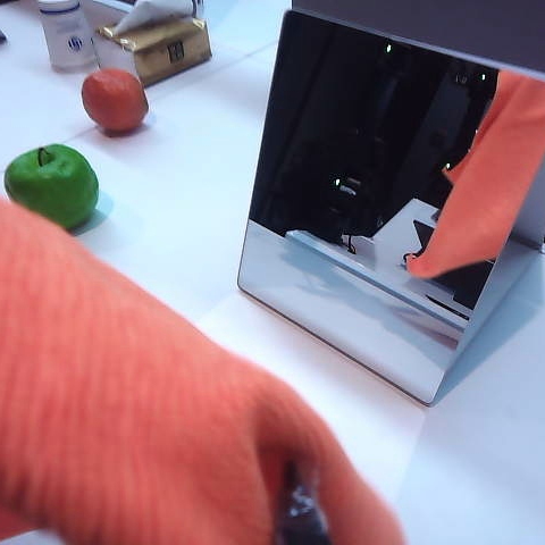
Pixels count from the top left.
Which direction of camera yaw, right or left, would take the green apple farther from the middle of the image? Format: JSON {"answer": "right"}
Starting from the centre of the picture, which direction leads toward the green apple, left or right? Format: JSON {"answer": "left"}
